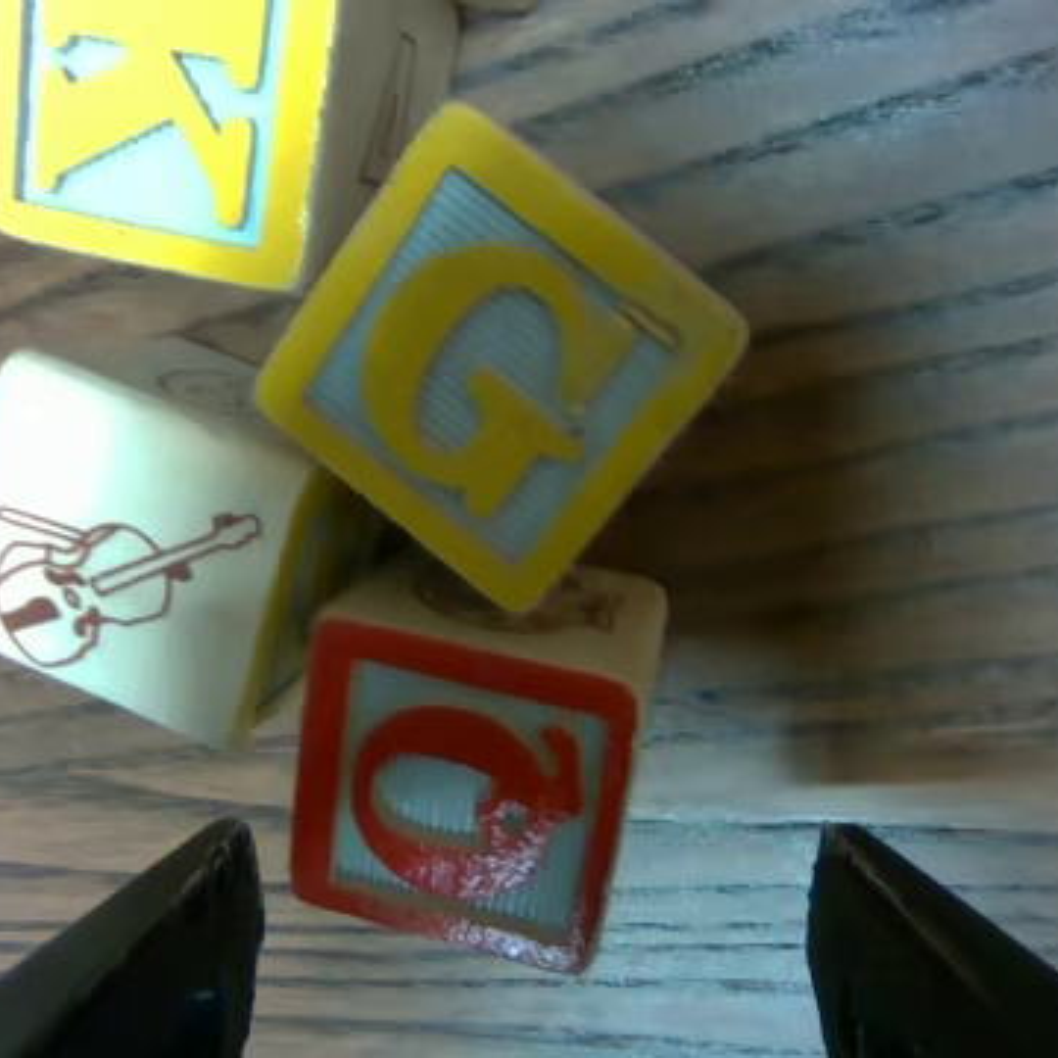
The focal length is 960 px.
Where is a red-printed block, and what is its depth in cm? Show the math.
Pixel: (474, 700)
Edge pixels: (307, 716), (627, 780)
Size in pixels = √((627 - 307)² + (780 - 716)²) = 326 px
True size ≈ 2.9 cm
Depth = focal length × true size / size in pixels = 960 × 2.9 / 326 = 8.5 cm
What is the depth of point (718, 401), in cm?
10.3
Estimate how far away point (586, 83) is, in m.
0.10
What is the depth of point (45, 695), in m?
0.13
